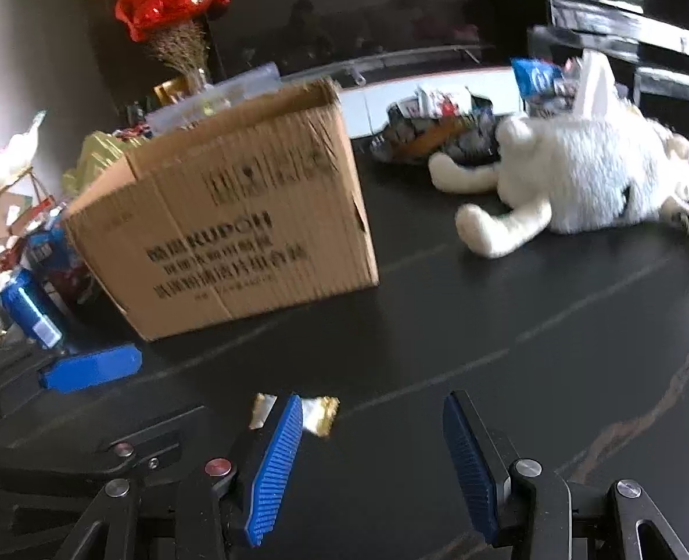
The white plush toy at column 581, row 176 is how far from the camera? Round it. Write numbers in words.
Answer:
twenty-five centimetres
What depth does the camera see the black table at column 570, row 356 at? Round it. Write numbers in words.
Answer:
twenty centimetres
Along the viewing direction, how far away is the surface at column 192, row 47? Round it. Write numbers in words.
Answer:
one hundred twenty-one centimetres
From the camera, how far is the surface at column 348, row 114? Round it. Write numbers in words.
Answer:
one hundred twenty-seven centimetres
How far into the scene is the surface at column 449, row 175, counting from the camera? Round it. Write numbers in words.
Answer:
thirty-seven centimetres
I need the actual distance from the black table at column 570, row 356 to the surface at column 449, row 175, not the on-screen one. Round it. Write numbers in words.
Answer:
twenty-four centimetres
Tell me how far into the scene the surface at column 529, row 53 sits, measured from the camera. Round it. Write numbers in words.
Answer:
one hundred eleven centimetres
